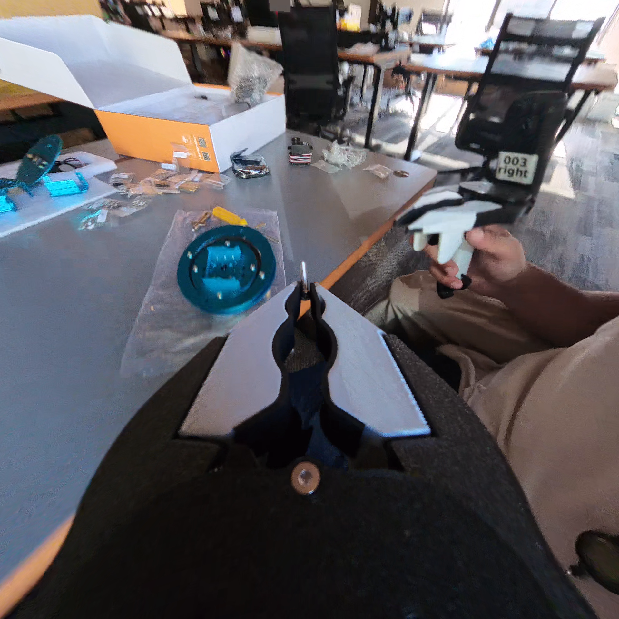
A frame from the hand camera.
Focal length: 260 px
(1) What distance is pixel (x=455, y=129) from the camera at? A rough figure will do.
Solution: Pixel (x=455, y=129) sits about 127 inches away.
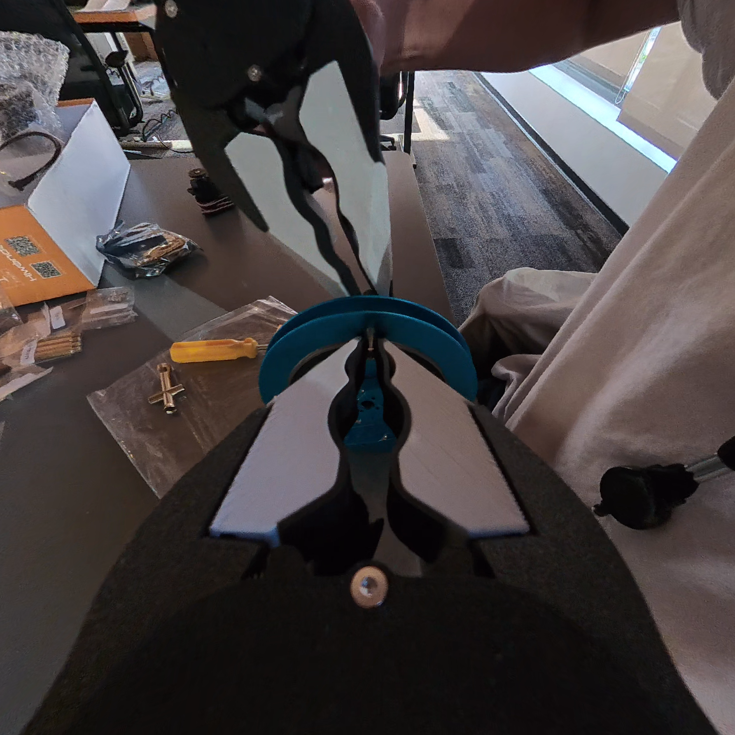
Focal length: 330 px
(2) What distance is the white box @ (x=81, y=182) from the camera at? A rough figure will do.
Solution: The white box @ (x=81, y=182) sits about 15 inches away.
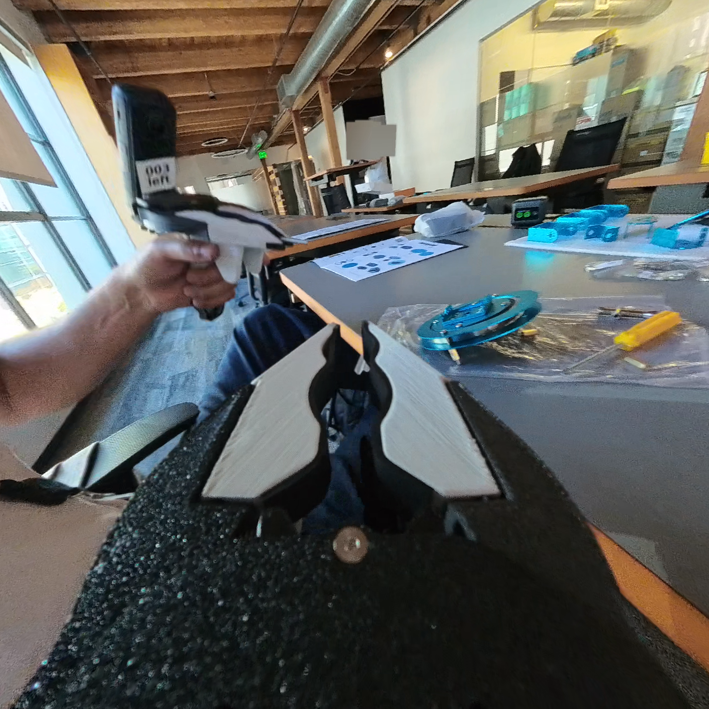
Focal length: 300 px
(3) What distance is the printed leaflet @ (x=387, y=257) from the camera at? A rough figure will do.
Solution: The printed leaflet @ (x=387, y=257) sits about 29 inches away.
